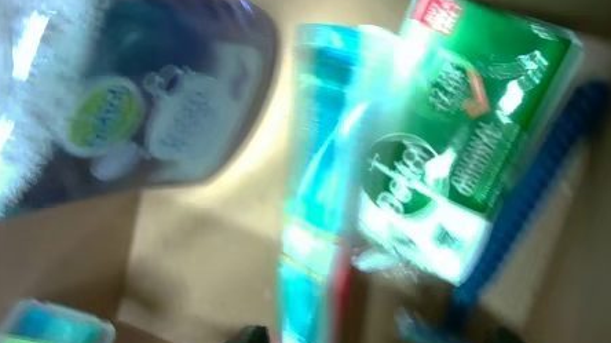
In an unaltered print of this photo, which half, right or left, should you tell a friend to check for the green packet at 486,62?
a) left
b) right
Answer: b
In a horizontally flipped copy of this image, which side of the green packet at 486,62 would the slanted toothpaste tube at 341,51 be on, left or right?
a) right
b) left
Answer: a
